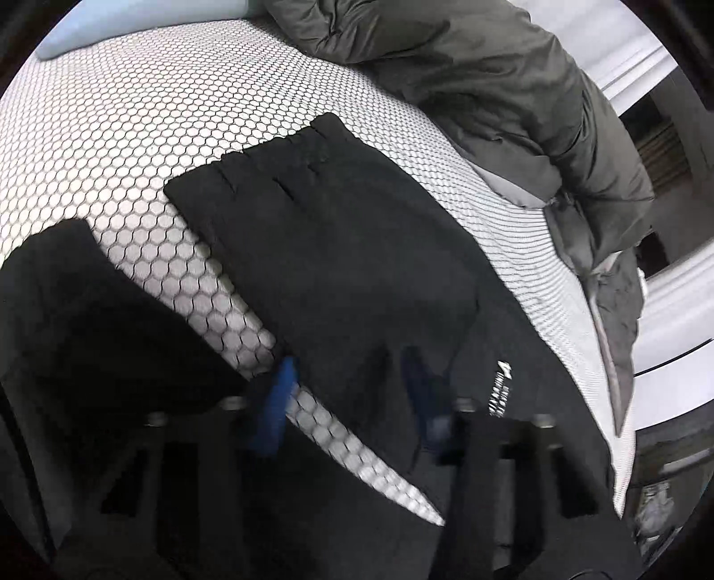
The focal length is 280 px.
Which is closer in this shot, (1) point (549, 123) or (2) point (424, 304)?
(2) point (424, 304)

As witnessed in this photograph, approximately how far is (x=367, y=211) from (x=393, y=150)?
142 mm

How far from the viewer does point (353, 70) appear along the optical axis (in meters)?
0.331

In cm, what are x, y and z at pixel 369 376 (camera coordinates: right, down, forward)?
(1.3, 4.8, 15.1)

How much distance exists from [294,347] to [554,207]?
697mm

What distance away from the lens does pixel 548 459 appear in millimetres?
46

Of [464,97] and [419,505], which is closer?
[419,505]

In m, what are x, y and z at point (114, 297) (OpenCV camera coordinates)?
(-0.110, 0.003, 0.095)

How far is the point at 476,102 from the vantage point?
12.53 inches

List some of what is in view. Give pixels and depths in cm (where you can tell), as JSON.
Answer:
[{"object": "pillow", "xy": [48, 43]}, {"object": "small white logo", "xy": [499, 388]}, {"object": "jacket", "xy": [491, 80], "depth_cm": 26.8}, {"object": "bed", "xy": [133, 111]}, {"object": "pants", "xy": [357, 249], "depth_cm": 17.3}]

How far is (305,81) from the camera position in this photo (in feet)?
0.832

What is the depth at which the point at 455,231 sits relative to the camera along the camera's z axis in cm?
24.2

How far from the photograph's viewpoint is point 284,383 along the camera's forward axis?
98mm

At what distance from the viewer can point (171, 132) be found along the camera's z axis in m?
0.144

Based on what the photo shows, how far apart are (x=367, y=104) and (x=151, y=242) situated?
1.038 ft

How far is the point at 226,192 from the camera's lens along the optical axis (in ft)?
0.466

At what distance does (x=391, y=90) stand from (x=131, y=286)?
1.430 ft

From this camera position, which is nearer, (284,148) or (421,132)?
(284,148)
